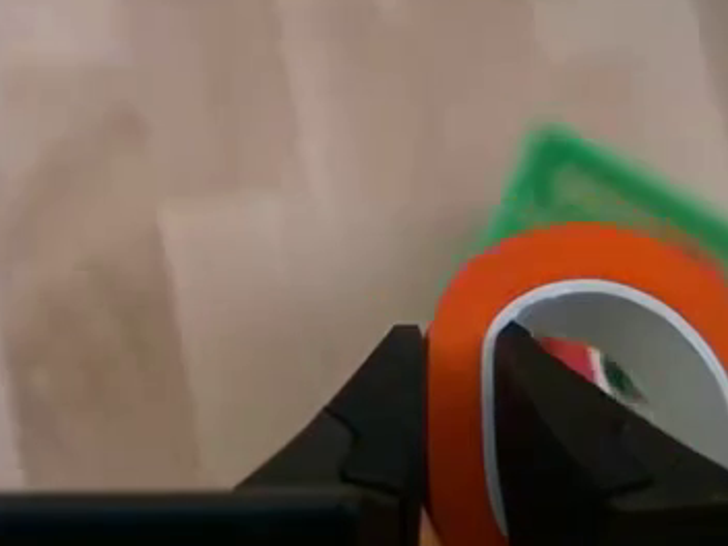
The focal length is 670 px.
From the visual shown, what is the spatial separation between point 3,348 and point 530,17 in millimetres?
202

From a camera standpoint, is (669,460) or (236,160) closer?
(669,460)

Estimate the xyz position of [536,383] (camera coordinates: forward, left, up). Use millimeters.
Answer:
(82, -21, -14)

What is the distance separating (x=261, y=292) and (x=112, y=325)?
0.144ft

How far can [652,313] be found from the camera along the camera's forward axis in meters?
0.103

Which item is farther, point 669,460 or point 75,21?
point 75,21

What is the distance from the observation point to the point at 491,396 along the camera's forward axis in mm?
95

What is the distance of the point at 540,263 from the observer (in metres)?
0.104

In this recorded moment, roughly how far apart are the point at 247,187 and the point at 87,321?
0.201 feet

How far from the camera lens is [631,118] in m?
0.239

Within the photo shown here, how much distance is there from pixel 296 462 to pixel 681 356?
2.68 inches

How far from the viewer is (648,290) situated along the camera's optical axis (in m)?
0.104

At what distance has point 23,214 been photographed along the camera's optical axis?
199 mm

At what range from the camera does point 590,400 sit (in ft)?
0.253

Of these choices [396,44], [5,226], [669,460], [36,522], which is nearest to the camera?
[36,522]

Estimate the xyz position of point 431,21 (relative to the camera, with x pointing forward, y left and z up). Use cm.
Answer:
(22.9, -2.3, 8.7)

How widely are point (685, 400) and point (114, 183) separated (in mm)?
168

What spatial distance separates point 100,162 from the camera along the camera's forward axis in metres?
0.205

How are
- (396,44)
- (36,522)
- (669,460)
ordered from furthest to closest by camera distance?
(396,44)
(669,460)
(36,522)

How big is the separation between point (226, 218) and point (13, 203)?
0.060m

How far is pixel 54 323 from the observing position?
0.198 m

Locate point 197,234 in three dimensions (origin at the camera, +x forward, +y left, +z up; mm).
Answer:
(208, 51, 12)

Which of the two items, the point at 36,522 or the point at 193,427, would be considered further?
the point at 193,427
